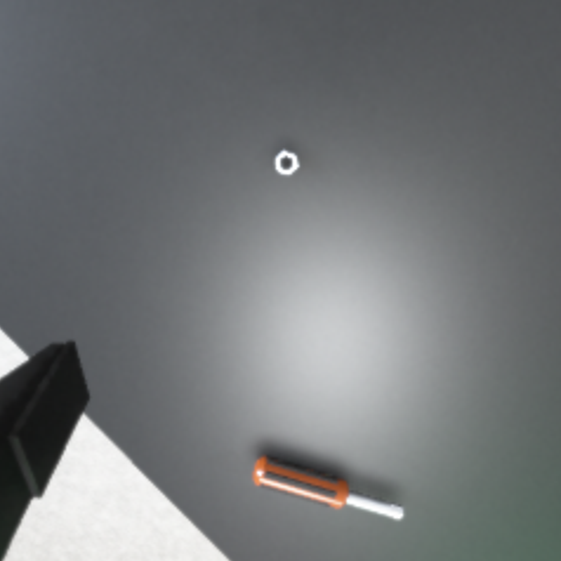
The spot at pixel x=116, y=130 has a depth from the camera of 25.3 centimeters.
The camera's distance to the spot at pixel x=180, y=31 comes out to 23.2 centimeters.
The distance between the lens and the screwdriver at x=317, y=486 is 34.0 centimeters.
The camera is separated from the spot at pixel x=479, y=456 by 33.9 centimeters.
